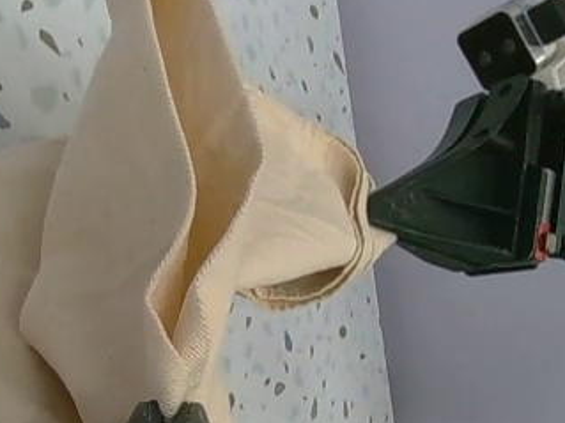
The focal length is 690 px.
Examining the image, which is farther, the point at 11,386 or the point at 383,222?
the point at 383,222

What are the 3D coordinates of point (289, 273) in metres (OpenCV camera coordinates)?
(0.002, 0.025, 0.280)

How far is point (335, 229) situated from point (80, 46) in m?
0.208

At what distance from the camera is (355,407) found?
0.734m

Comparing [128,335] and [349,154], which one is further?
[349,154]

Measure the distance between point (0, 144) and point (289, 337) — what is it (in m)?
0.341

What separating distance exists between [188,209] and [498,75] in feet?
1.074

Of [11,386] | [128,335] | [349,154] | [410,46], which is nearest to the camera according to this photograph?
[128,335]

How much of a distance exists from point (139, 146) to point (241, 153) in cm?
2.5

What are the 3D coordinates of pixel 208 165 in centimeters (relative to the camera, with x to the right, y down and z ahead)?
(-1.8, -1.1, 17.0)

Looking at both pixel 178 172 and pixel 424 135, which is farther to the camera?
pixel 424 135

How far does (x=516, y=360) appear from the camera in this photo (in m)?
0.800

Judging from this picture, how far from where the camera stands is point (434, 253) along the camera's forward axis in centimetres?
36.7

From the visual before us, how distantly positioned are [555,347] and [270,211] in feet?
1.992

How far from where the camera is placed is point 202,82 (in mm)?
173

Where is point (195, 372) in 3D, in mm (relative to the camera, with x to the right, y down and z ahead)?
(-18, 34, 142)

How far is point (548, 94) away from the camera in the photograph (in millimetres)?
391

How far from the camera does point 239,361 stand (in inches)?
21.24

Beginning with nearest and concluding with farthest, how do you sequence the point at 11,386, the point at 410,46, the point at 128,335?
1. the point at 128,335
2. the point at 11,386
3. the point at 410,46

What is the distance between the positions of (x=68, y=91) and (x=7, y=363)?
0.857 ft

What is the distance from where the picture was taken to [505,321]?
79.8 cm

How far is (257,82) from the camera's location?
615mm

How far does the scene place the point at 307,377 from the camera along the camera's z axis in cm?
64.1
